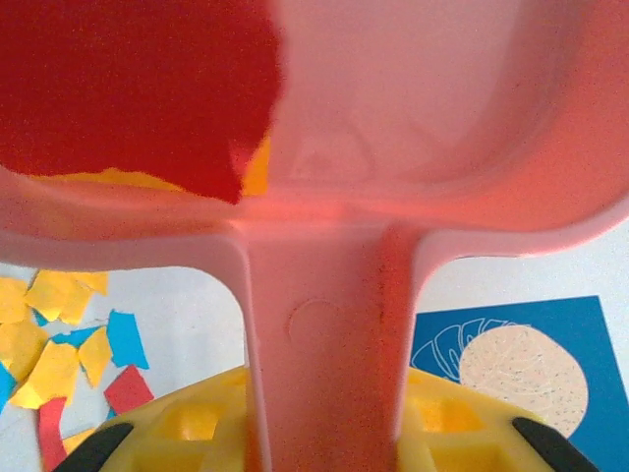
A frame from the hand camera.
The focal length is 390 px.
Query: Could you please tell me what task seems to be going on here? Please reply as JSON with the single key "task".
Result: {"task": "clearing up coloured scraps"}
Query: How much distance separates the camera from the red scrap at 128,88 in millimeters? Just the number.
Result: 75
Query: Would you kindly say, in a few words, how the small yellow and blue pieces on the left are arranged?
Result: Scattered in a loose cluster
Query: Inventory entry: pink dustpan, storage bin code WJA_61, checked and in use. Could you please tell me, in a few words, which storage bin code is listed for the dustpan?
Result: WJA_61
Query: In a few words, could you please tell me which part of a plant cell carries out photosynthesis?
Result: The chloroplast
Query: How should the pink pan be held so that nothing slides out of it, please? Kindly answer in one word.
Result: Level
